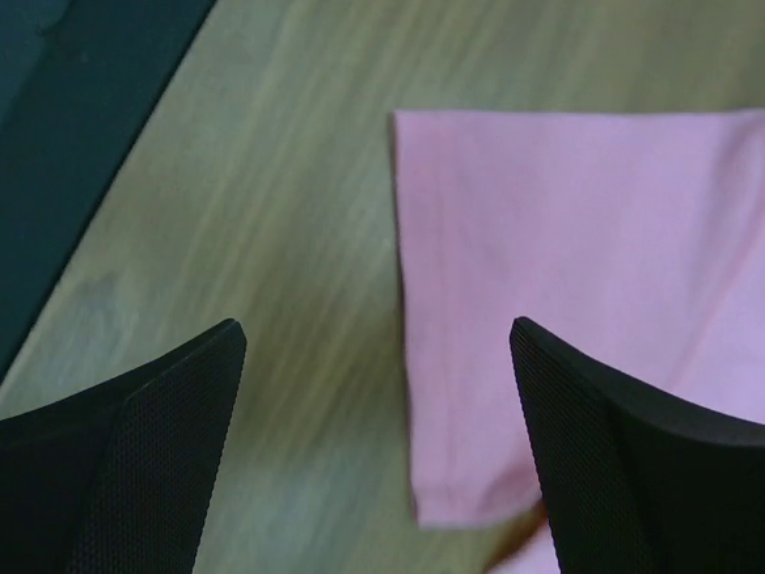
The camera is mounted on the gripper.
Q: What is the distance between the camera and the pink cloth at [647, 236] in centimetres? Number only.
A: 23.7
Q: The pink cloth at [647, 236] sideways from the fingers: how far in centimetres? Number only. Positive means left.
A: -12.3
